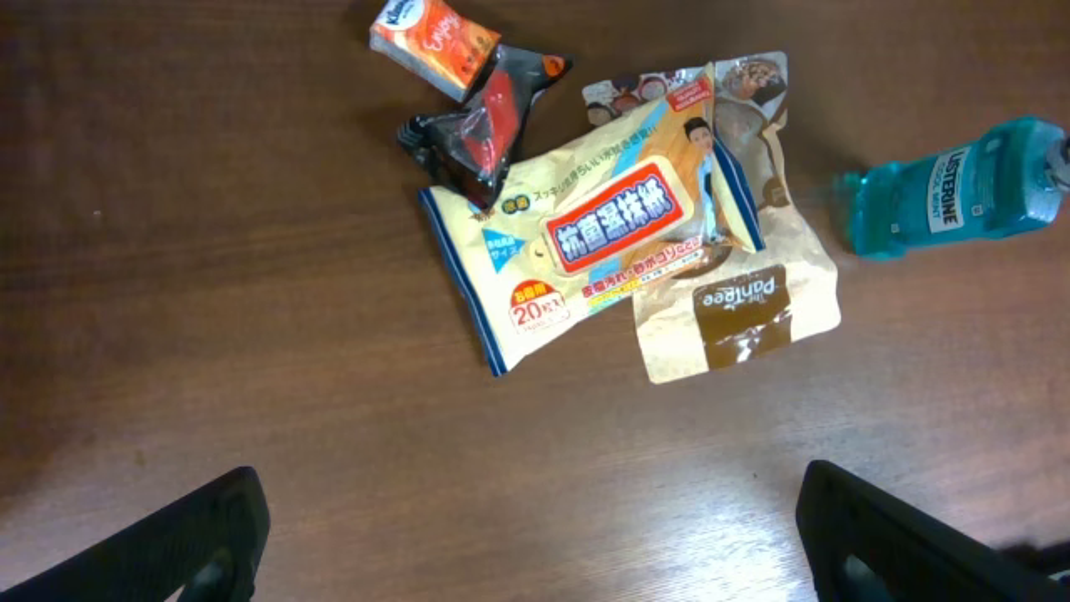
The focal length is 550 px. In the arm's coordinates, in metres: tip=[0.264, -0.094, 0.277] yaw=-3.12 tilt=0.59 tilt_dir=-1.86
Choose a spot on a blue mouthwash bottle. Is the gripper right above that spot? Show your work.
Blue mouthwash bottle: at (982, 191)
Where the gripper would land: (449, 390)
Error right in the image: about 0.333 m
Error up in the image: about 0.136 m
Image right, in the arm's axes = (cos(yaw), sin(yaw)) = (cos(-3.12), sin(-3.12)) = (-1.000, -0.022)
Image up, in the arm's axes = (-sin(yaw), cos(yaw)) = (0.022, -1.000)
Move = error right * image right + error up * image up = 0.333 * (-1.000, -0.022) + 0.136 * (0.022, -1.000) = (-0.330, -0.143) m
New position = tip + move = (0.264, -0.094) + (-0.330, -0.143) = (-0.066, -0.237) m
Length of the move = sqrt((-0.330)^2 + (-0.143)^2) = 0.360 m
Lined up (within 0.02 m)? 0.360 >= 0.02, so no
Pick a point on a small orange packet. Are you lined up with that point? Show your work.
Small orange packet: at (440, 44)
Where the gripper would land: (449, 390)
Error right in the image: about -0.015 m
Error up in the image: about 0.229 m
Image right, in the arm's axes = (cos(yaw), sin(yaw)) = (cos(-3.12), sin(-3.12)) = (-1.000, -0.022)
Image up, in the arm's axes = (-sin(yaw), cos(yaw)) = (0.022, -1.000)
Move = error right * image right + error up * image up = -0.015 * (-1.000, -0.022) + 0.229 * (0.022, -1.000) = (0.020, -0.229) m
New position = tip + move = (0.264, -0.094) + (0.020, -0.229) = (0.284, -0.323) m
Length of the move = sqrt(0.020^2 + (-0.229)^2) = 0.230 m
Lined up (within 0.02 m)? 0.230 >= 0.02, so no
